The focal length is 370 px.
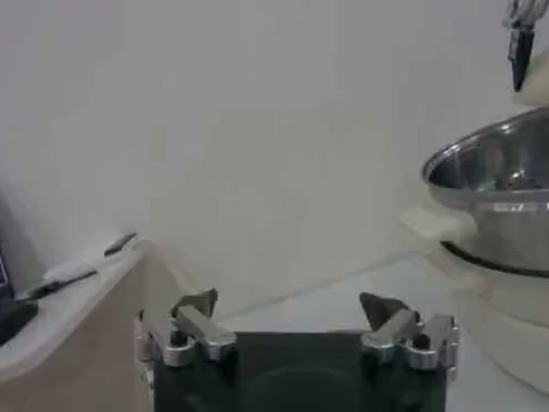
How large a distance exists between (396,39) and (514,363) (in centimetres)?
49.5

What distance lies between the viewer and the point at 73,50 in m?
0.64

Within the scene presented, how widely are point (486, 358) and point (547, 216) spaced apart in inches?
9.17

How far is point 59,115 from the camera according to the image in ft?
2.19

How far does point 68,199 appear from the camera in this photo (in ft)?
2.32

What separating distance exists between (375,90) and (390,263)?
0.32m

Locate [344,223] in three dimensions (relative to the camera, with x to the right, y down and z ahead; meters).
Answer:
(0.134, 0.033, 0.703)

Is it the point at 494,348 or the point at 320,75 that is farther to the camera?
the point at 320,75

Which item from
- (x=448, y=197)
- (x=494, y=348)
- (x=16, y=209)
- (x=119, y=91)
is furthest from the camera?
(x=16, y=209)

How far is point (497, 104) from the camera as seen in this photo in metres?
0.63

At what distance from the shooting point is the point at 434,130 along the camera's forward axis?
64.6 cm

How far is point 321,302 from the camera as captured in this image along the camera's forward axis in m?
0.68

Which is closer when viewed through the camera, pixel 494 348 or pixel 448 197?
pixel 448 197

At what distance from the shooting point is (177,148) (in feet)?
2.22

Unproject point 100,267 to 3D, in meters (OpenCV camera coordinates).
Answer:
(-0.302, 0.105, 0.633)

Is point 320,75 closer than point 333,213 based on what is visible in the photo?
Yes

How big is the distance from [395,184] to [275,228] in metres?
0.24

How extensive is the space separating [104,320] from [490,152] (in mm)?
691

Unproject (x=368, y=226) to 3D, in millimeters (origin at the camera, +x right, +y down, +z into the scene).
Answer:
(178, 39, 702)

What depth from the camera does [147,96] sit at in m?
0.66

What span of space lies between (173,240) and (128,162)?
0.17 meters

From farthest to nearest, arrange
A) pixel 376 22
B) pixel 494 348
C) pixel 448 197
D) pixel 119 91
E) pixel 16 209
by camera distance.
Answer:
pixel 16 209 > pixel 119 91 > pixel 376 22 > pixel 494 348 > pixel 448 197

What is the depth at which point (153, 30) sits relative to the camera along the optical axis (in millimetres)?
625
